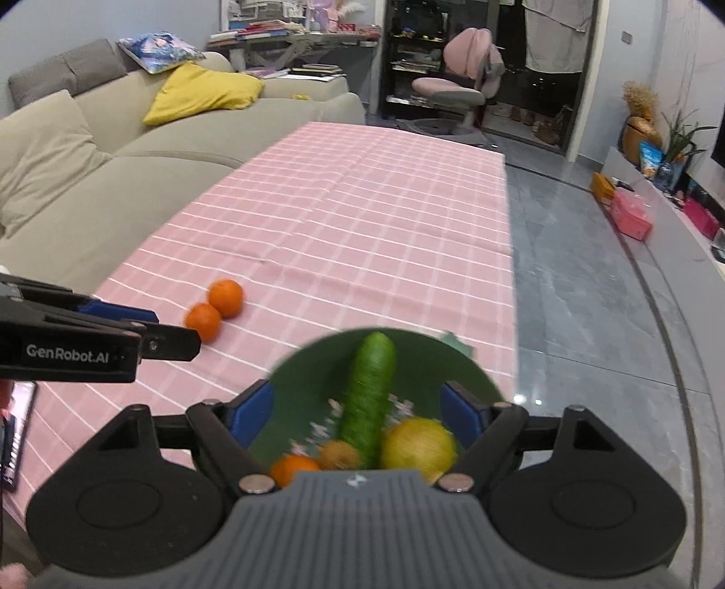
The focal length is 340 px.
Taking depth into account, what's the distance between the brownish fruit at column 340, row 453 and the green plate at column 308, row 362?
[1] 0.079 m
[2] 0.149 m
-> [1]
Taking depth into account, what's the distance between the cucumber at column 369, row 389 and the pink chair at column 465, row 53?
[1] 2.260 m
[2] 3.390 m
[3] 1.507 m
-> [1]
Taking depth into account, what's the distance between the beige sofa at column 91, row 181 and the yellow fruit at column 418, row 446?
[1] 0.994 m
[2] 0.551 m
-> [1]
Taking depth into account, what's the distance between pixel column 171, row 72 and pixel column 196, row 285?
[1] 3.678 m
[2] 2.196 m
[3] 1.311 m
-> [3]
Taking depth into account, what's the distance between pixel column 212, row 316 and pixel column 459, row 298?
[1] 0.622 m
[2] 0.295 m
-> [2]
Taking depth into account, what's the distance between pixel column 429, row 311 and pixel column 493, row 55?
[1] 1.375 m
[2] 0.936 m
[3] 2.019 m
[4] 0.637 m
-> [3]
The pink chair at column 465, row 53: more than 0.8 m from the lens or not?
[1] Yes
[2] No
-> [1]
